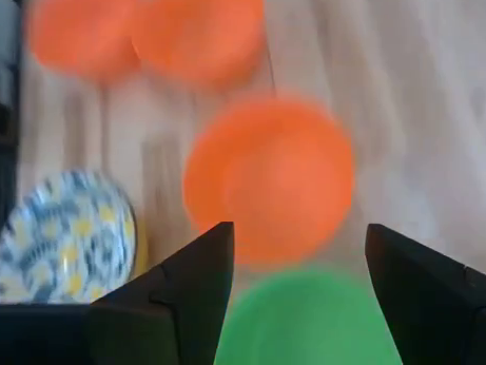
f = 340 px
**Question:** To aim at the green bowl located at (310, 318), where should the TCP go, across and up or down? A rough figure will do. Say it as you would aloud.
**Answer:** right: one inch, then down: five inches

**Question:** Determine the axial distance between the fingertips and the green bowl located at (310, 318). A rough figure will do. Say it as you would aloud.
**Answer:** four inches

